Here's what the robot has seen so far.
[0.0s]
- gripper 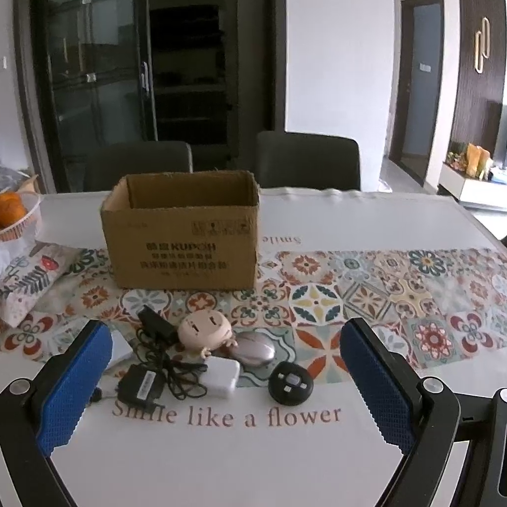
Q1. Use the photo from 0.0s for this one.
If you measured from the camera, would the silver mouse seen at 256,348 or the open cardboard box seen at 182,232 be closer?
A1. Of the two, the silver mouse seen at 256,348 and the open cardboard box seen at 182,232, the one nearest the camera is the silver mouse.

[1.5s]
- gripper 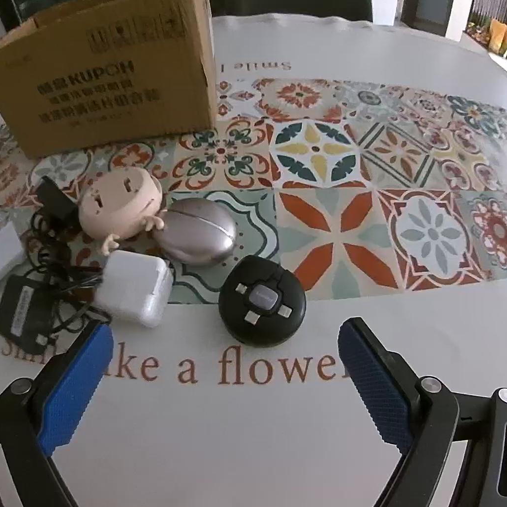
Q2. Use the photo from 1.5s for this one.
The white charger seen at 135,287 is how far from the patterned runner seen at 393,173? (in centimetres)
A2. The 3D distance between the patterned runner seen at 393,173 and the white charger seen at 135,287 comes to 24.3 cm.

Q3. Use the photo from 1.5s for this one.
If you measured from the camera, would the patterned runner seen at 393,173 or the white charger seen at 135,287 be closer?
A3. Between the patterned runner seen at 393,173 and the white charger seen at 135,287, the lens is nearest to the white charger.

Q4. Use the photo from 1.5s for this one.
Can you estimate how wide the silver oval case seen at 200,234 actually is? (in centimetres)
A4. The real width of the silver oval case seen at 200,234 is roughly 5.9 cm.

